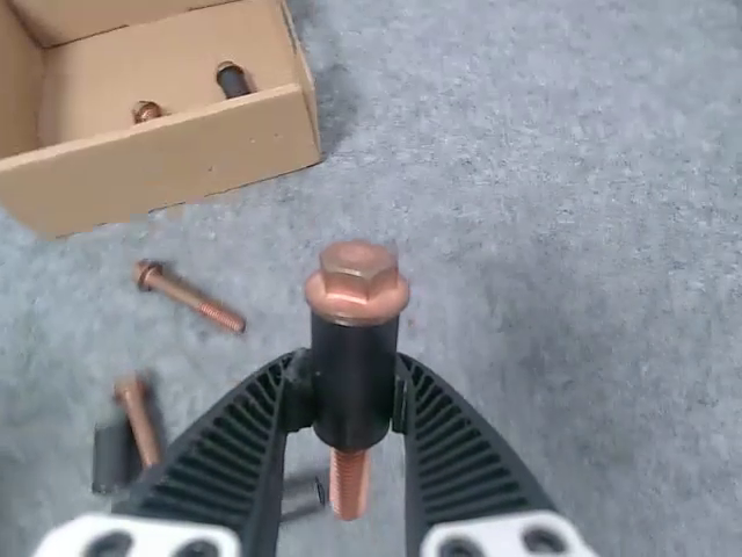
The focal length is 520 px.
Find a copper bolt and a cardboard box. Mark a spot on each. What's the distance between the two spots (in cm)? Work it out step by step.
Copper bolt: at (151, 277), depth ≈ 30.7 cm
Cardboard box: at (81, 168), depth ≈ 29.3 cm
Gap across the image ≈ 6.9 cm
Depth gap = 30.7 − 29.3 = 1.4 cm
Distance = √(gap across the image² + depth gap²) = √(6.9² + 1.4²) = 7.0 cm
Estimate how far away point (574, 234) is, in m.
0.318
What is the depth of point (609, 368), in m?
0.282
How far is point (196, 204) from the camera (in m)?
0.343
